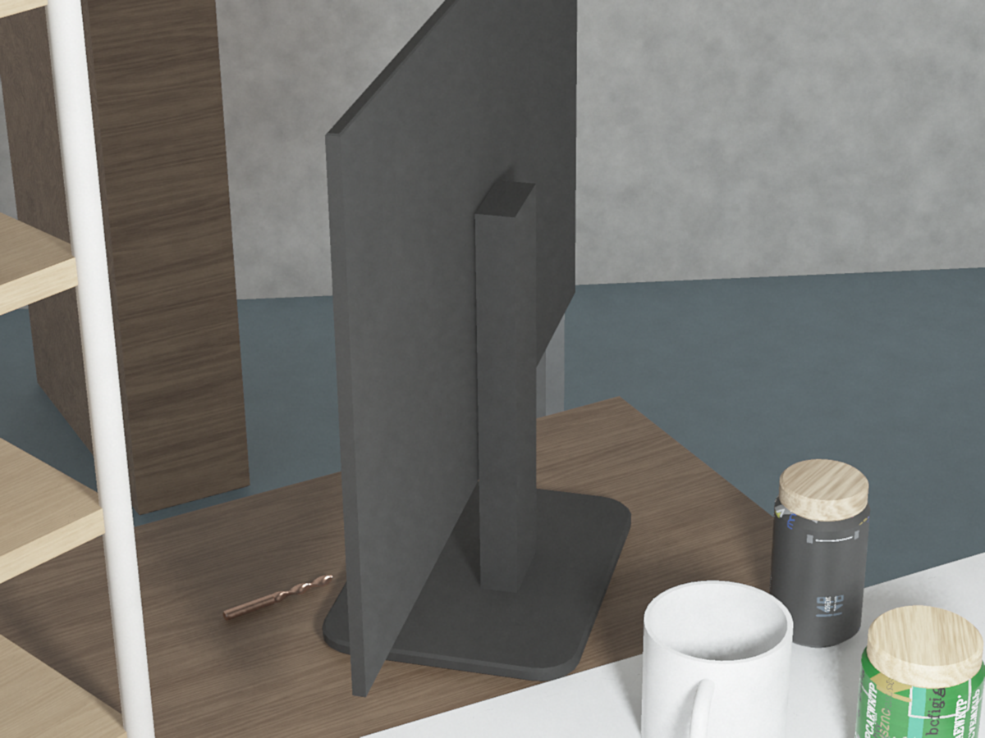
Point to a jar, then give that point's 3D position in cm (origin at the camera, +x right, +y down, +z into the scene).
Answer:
[821, 550], at (20.5, 11.3, 135.2)

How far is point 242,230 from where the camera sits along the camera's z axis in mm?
3742

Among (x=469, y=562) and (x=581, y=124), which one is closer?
(x=469, y=562)

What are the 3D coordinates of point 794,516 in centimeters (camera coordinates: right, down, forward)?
(18.8, 9.2, 135.6)

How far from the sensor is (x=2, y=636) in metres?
1.388

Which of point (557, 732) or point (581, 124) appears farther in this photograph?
point (581, 124)

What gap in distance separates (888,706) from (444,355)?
0.327 meters

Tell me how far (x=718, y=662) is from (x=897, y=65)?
261.5 cm

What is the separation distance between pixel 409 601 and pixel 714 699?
0.186 m

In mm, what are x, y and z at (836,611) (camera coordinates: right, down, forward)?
(217, 154, 1374)

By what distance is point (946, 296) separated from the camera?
378.2 centimetres

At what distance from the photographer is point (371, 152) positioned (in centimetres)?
109.9

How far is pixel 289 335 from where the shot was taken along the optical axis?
3.672 meters

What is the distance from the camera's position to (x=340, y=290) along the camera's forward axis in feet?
3.559

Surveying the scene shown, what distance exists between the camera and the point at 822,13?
364.5 centimetres

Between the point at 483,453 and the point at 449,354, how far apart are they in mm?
115

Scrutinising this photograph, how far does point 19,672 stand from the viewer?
1353 mm

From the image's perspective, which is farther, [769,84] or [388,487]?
[769,84]
